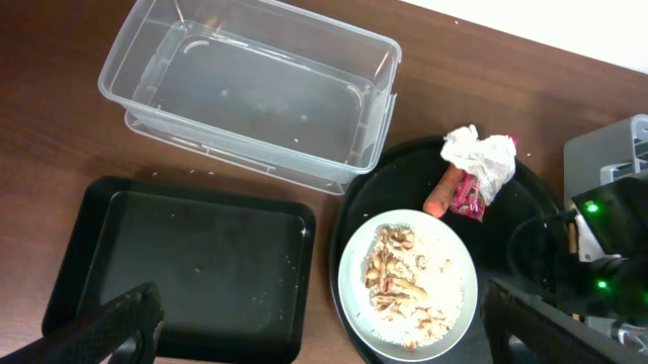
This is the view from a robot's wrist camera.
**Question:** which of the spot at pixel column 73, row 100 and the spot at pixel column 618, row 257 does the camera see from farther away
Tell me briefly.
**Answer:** The spot at pixel column 73, row 100 is more distant.

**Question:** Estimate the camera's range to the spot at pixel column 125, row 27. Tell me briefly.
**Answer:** Maybe 36.5 centimeters.

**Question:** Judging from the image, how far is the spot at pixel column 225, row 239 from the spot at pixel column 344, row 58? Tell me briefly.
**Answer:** It's about 30.0 centimeters.

